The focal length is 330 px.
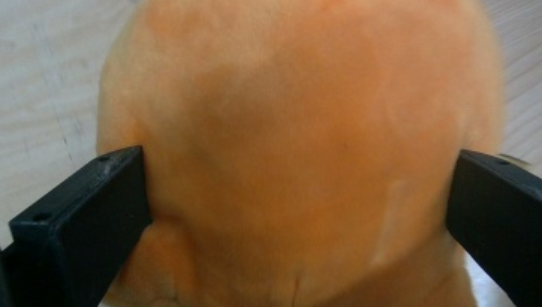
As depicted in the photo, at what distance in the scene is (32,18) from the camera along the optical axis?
0.205 meters

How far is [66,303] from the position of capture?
0.199ft

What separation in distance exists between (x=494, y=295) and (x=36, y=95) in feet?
0.818

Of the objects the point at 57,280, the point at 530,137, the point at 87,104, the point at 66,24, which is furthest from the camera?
the point at 66,24

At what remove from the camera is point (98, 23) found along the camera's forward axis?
0.200 meters

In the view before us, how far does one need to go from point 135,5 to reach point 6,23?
0.284 ft

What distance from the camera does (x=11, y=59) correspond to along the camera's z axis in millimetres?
196

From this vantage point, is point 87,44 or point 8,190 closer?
point 8,190

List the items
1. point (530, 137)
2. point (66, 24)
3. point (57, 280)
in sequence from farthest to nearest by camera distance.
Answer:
point (66, 24) > point (530, 137) > point (57, 280)

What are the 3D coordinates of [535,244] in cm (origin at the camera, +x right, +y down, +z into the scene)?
(5.3, 1.8, 6.6)

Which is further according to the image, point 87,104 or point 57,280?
point 87,104

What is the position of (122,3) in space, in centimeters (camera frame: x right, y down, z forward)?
(-9.5, -9.5, 20.3)

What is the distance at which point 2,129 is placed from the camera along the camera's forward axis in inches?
7.08

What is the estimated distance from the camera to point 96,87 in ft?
0.605

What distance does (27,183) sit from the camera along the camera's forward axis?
168mm

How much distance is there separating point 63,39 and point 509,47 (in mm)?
258

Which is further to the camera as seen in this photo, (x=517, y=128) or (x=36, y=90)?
(x=36, y=90)

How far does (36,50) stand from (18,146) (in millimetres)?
64

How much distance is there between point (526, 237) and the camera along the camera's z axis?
0.068m

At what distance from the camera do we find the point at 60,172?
169mm

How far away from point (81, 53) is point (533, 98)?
0.251m

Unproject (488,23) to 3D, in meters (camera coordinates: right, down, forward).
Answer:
(0.120, -0.072, 0.180)
